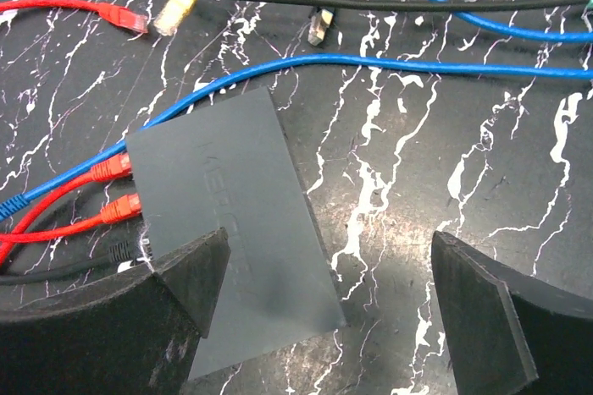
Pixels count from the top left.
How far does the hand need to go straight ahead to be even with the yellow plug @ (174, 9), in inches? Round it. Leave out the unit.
7

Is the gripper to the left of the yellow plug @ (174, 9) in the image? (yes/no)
No.

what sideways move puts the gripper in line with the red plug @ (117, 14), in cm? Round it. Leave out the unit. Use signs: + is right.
-16

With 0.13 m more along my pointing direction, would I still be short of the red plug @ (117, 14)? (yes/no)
Yes.

